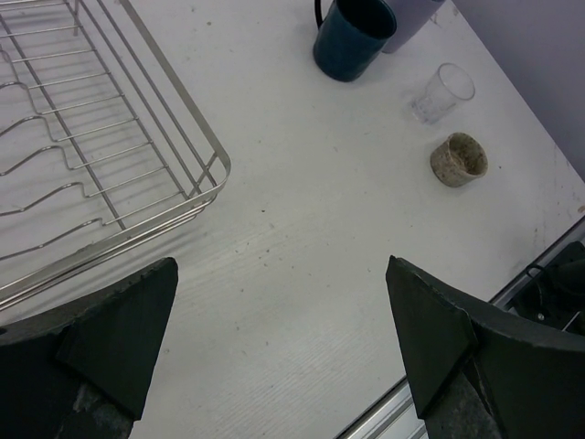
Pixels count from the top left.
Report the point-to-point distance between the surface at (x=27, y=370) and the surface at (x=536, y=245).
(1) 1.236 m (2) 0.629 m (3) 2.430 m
2
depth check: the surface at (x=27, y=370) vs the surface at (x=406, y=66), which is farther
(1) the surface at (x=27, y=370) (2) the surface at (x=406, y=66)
2
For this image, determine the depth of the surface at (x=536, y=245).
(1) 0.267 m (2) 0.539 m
2
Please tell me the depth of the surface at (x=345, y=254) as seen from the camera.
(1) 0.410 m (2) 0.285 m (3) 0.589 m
1
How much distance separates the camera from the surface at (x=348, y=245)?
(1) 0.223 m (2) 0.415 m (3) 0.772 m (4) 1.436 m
2
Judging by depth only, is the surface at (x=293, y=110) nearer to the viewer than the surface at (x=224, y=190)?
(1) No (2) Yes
1
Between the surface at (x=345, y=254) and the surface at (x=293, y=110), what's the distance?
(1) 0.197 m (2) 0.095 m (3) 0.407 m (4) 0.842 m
1
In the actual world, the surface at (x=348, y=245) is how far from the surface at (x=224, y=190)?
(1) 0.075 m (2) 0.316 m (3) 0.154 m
3
